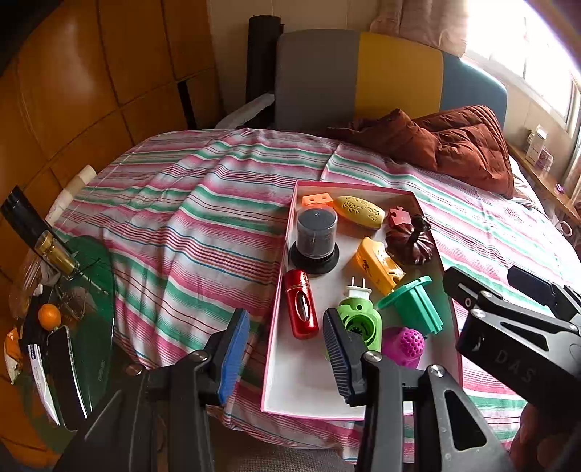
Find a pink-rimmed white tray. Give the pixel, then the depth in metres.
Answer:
(309, 378), 0.185 metres

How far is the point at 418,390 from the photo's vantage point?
6.2 cm

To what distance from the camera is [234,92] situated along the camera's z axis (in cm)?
112.9

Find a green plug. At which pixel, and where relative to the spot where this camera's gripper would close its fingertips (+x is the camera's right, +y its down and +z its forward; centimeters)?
[358, 320], offset (6.4, 2.4, 5.4)

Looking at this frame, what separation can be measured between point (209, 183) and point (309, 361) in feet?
1.100

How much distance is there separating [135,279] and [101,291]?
79 millimetres

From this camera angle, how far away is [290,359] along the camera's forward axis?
198 millimetres

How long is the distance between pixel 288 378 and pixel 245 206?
0.842ft

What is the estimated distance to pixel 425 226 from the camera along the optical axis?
0.206 metres

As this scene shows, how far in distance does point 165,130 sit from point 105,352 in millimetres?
1076

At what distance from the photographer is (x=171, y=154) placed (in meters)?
0.505

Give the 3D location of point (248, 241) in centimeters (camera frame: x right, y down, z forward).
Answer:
(-5.0, -1.7, 29.8)

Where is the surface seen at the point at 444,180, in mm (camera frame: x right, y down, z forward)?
(349, -162, 380)

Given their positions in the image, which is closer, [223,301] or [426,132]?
[223,301]

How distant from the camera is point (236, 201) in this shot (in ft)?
1.158

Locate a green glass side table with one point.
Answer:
(84, 291)

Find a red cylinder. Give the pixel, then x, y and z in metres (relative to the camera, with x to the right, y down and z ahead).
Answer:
(300, 304), at (0.014, 0.048, 0.208)

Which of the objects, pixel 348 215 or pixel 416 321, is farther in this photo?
pixel 348 215

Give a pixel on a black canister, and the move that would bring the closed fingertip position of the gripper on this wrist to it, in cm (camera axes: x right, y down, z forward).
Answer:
(315, 236), offset (2.9, -5.2, 8.7)

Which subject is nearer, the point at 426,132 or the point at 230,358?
the point at 230,358

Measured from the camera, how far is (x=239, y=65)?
978mm

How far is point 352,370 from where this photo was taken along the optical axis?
72 mm
